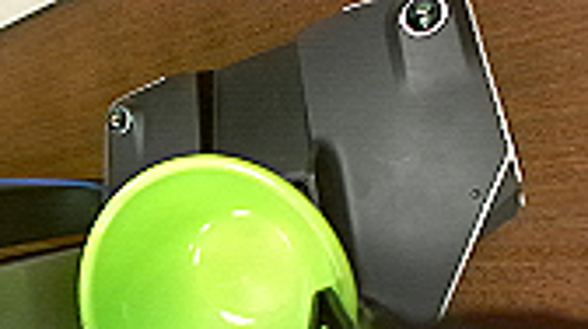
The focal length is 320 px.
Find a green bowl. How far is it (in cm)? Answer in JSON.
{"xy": [215, 250], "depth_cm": 16.5}
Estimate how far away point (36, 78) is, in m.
1.06
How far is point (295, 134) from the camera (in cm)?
48.0
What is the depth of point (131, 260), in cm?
15.1
